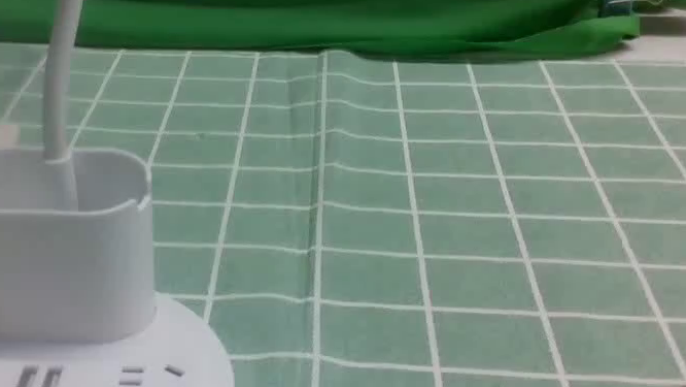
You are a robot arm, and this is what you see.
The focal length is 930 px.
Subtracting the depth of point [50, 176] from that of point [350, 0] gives 0.359 m.
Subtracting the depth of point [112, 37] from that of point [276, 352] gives -0.282 m.
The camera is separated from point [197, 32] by 0.671 m.
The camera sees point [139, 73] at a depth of 0.626 m.
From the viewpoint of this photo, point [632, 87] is 0.641 m away.
